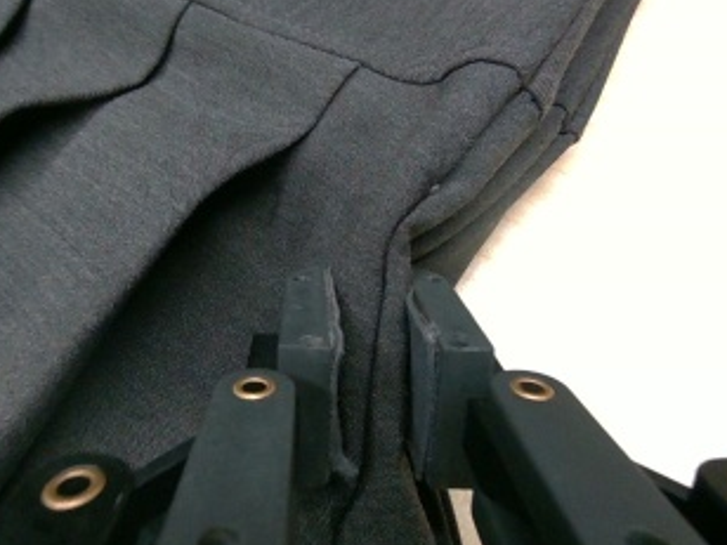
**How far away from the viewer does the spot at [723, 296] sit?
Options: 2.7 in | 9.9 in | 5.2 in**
5.2 in

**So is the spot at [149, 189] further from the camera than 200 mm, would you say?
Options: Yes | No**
No

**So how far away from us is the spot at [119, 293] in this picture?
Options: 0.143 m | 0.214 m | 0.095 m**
0.095 m

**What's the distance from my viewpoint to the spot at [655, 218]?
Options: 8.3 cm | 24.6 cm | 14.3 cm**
14.3 cm

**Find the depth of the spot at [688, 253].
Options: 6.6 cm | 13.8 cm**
13.8 cm

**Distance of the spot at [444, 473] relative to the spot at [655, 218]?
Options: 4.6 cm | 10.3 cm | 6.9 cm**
10.3 cm

